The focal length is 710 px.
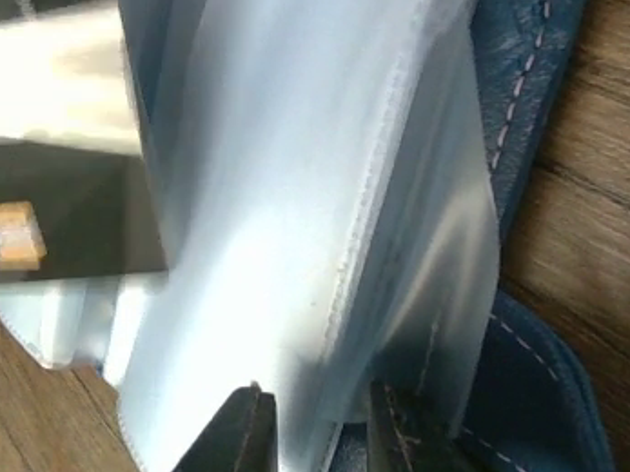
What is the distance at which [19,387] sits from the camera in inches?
7.76

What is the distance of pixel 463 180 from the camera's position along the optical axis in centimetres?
8.3

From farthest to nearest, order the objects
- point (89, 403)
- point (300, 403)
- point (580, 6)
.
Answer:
point (89, 403) → point (300, 403) → point (580, 6)

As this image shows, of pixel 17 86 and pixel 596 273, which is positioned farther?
pixel 17 86

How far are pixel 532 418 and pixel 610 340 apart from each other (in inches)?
0.49

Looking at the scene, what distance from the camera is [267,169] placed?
9.7 cm

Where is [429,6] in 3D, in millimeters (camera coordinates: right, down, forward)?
(13, -25, 76)

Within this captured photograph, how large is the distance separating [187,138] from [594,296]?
64 millimetres

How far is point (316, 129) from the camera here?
0.089 metres

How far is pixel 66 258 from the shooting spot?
121mm

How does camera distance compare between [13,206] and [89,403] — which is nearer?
[13,206]

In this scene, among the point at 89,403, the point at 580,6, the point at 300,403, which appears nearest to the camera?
the point at 580,6

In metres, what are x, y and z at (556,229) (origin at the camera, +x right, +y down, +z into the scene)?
(0.029, -0.001, 0.084)

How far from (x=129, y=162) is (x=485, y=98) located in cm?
5.6

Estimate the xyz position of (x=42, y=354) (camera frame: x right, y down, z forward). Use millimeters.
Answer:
(-57, 25, 149)

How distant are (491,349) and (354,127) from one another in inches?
1.22

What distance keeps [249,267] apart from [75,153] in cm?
3.4

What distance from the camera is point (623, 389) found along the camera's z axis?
0.081m

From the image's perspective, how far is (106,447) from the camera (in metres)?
0.165

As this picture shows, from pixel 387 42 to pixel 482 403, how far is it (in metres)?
0.045

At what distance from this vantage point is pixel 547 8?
77 millimetres

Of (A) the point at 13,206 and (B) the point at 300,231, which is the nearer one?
(B) the point at 300,231

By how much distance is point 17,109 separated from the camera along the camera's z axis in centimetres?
10.6
